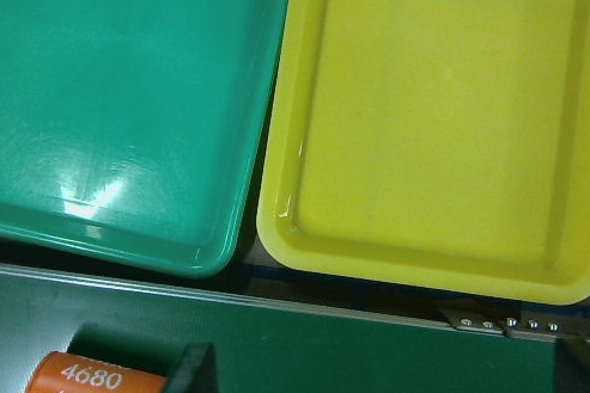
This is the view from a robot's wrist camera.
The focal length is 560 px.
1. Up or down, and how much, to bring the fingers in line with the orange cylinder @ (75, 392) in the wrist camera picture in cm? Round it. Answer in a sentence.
To line the gripper up with the orange cylinder @ (75, 392) in its own frame, it must move 11 centimetres down.
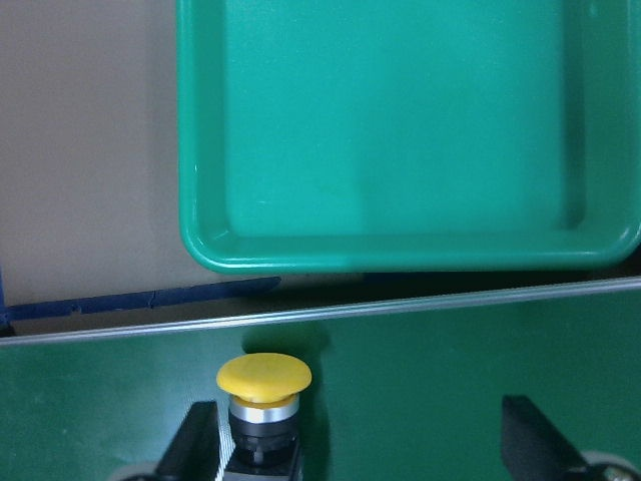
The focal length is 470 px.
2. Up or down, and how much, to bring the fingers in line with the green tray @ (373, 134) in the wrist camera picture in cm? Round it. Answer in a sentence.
To line the gripper up with the green tray @ (373, 134) in its own frame, it must move 11 centimetres up.
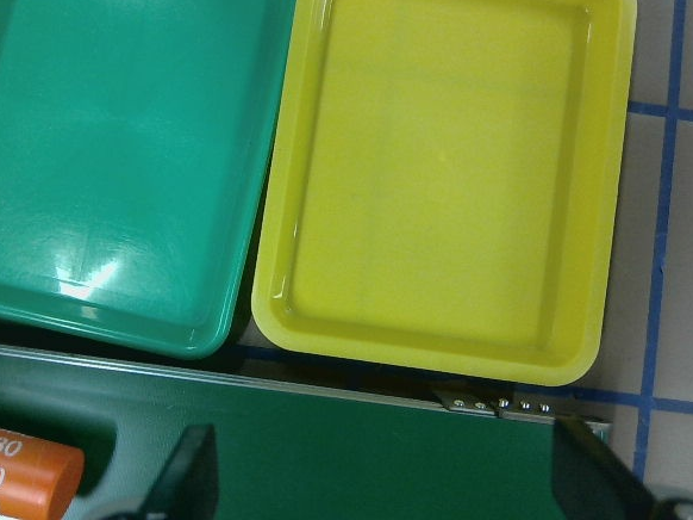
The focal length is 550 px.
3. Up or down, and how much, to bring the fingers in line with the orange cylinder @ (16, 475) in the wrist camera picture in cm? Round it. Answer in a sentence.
To line the gripper up with the orange cylinder @ (16, 475) in its own frame, it must move 11 centimetres down.
